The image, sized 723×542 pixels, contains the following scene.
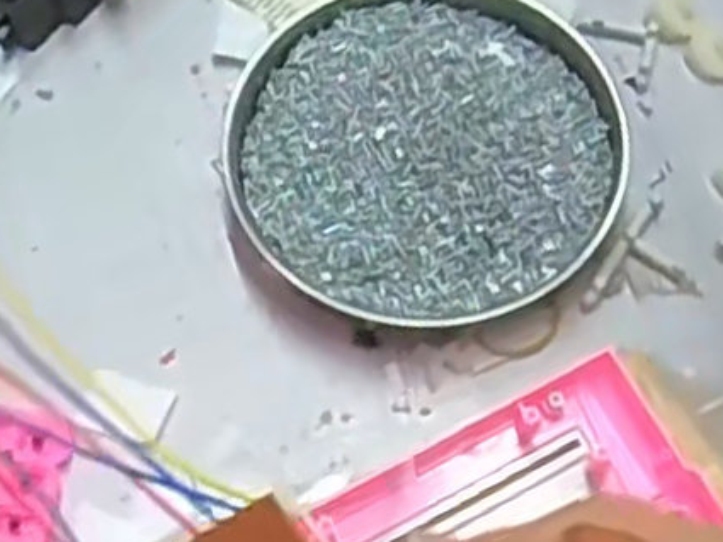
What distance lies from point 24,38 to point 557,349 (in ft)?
0.757

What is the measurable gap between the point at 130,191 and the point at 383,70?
0.334 ft

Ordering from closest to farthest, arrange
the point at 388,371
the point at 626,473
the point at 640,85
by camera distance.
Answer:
the point at 626,473 < the point at 388,371 < the point at 640,85

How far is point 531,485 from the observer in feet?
1.179

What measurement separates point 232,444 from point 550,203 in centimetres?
13.4

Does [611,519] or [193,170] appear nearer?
[611,519]

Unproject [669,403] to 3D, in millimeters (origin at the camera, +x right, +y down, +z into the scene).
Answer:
(92, 40, 360)

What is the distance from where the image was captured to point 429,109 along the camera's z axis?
430 mm

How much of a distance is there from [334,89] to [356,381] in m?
0.106

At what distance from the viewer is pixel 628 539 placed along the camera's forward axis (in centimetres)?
23.9

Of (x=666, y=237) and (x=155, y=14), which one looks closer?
(x=666, y=237)

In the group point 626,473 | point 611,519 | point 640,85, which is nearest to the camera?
point 611,519

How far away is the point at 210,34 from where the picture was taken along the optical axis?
468 millimetres

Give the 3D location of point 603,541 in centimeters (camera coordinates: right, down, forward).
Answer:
(4.8, 5.4, 23.9)

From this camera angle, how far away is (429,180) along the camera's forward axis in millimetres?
424

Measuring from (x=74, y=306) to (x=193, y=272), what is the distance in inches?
1.66

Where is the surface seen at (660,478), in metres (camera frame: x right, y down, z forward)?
(0.087, 0.061, 0.351)

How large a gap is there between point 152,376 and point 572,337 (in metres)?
0.143

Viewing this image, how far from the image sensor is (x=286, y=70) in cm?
43.9

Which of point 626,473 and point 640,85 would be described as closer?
point 626,473

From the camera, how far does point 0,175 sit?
0.444m

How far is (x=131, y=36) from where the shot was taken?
1.549 feet

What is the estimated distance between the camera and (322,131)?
0.432 m
